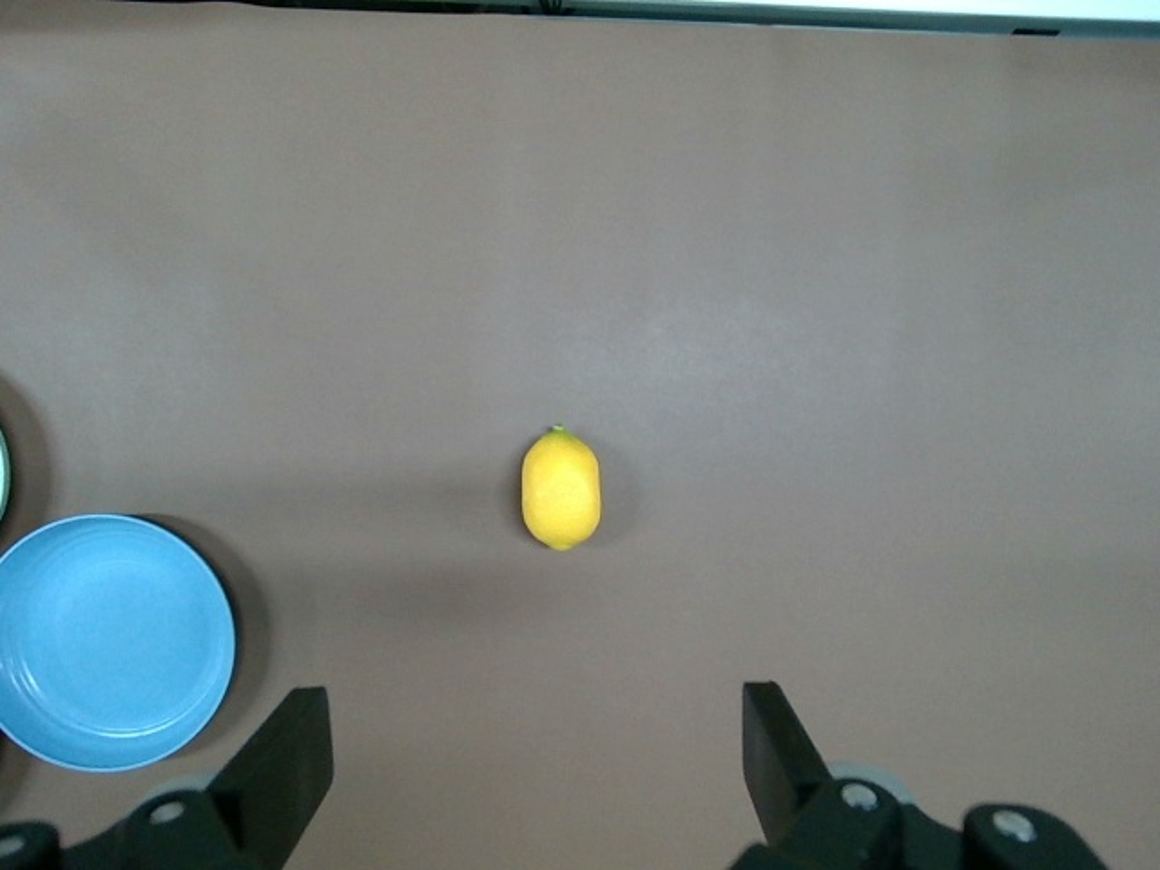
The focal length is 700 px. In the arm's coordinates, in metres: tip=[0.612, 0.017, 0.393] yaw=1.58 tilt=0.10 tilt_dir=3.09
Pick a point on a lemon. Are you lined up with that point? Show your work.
Lemon: at (560, 488)
Where the gripper would land: (562, 512)
Offset right in the picture ~ -0.001 m
Offset up in the picture ~ 0.017 m
Picture right, in the arm's axes = (cos(yaw), sin(yaw)) = (cos(1.58), sin(1.58)) = (-0.009, 1.000)
Picture up, in the arm's axes = (-sin(yaw), cos(yaw)) = (-1.000, -0.009)
Move = offset right * picture right + offset up * picture up = -0.001 * (-0.009, 1.000) + 0.017 * (-1.000, -0.009) = (-0.017, -0.001) m
Goal = tip + move = (0.612, 0.017) + (-0.017, -0.001) = (0.595, 0.016) m
Distance to move = sqrt((-0.017)**2 + (-0.001)**2) = 0.017 m
Lined up (within 0.02 m)? 0.017 < 0.02, so yes
